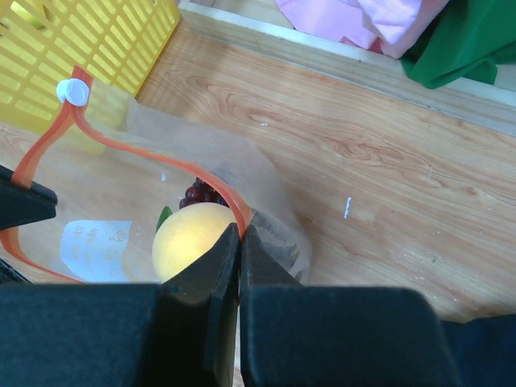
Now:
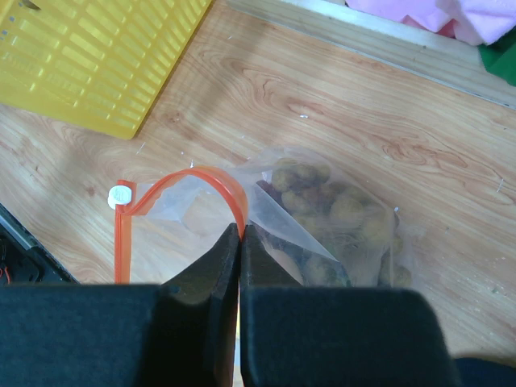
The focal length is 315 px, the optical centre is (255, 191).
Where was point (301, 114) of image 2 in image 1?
[262, 123]
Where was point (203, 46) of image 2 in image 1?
[169, 66]
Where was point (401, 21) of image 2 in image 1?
[340, 41]
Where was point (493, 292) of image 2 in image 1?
[433, 261]
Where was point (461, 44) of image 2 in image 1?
[388, 58]
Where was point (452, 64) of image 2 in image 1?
[383, 74]
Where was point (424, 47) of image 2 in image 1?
[359, 61]
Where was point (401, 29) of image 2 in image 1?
[340, 47]
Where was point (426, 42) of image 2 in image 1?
[360, 57]
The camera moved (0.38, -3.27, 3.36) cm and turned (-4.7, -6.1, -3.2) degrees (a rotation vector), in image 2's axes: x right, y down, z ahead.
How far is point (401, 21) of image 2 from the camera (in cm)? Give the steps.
Same point in image 1: (340, 41)
Lens distortion: small
Corrected for the turn = (340, 41) rotated by (4.7, 6.1, 3.2) degrees = (392, 8)
Disparity in y = 8 - 21 = -13 px
Pixels from centre = 8 - 191 = -183 px
Depth = (focal length * move down - pixels from centre * move ahead) / disparity = (315 * (-3.27) - (-183) * 3.36) / (-13) = (-1030.05 - (-614.88)) / (-13) = -415.17 / (-13) = 31.9 cm
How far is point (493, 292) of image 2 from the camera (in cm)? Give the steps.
Same point in image 1: (433, 261)
Lens distortion: small
Corrected for the turn = (433, 261) rotated by (4.7, 6.1, 3.2) degrees = (473, 249)
Disparity in y = 249 - 292 = -43 px
Pixels from centre = 249 - 191 = 58 px
Depth = (focal length * move down - pixels from centre * move ahead) / disparity = (315 * (-3.27) - 58 * 3.36) / (-43) = (-1030.05 - 194.88) / (-43) = -1224.93 / (-43) = 28.5 cm
